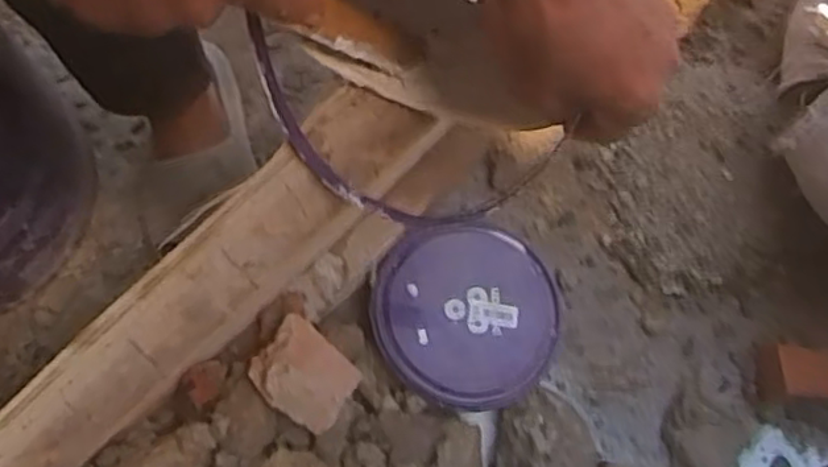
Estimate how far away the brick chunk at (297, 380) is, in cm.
65.2
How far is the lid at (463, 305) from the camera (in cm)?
75.4
